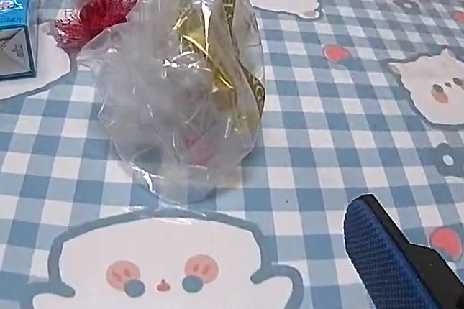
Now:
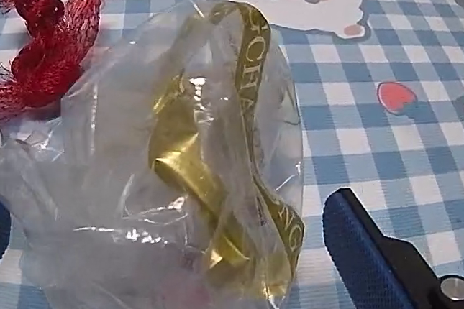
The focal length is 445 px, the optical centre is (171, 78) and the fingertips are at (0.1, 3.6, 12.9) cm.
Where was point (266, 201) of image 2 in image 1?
[243, 70]
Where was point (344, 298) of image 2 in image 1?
[294, 156]
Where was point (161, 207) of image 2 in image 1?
[184, 56]
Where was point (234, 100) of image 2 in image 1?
[221, 12]
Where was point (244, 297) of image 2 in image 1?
[231, 118]
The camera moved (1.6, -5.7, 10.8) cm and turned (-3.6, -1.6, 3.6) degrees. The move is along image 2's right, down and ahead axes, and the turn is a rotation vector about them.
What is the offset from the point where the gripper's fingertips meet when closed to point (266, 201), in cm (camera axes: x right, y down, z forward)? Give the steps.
Same point in image 1: (243, 70)
Lens distortion: small
With the camera's turn undone = (243, 70) rotated by (3.6, 1.6, -3.6) degrees = (255, 37)
Shift in y = 37 − 201 = -164 px
Pixels from centre = 37 − 78 = -41 px
Depth = (focal length × move down − pixels from centre × move ahead) ÷ shift = (445 × (-5.7) − (-41) × 10.8) ÷ (-164) = (-2536.5 − (-442.8)) ÷ (-164) = -2093.7 ÷ (-164) = 12.8 cm
Right of the camera ≈ 2.9 cm
Down from the camera ≈ 3.7 cm
From the fingertips = (right, down, depth) − fingertips = (2.9, 3.7, 12.8) − (0.1, 3.6, 12.9) = (2.8, 0.1, -0.1) cm
Between the fingers? maybe
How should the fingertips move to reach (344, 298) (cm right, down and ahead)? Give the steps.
Same point in image 1: (294, 156)
Lens distortion: too large to triangulate
Depth by eye ≈ 14.2 cm
Right of the camera ≈ 6.4 cm
Down from the camera ≈ 8.2 cm
From the fingertips = (right, down, depth) − fingertips = (6.4, 8.2, 14.2) − (0.1, 3.6, 12.9) = (6.3, 4.6, 1.3) cm
Between the fingers? no
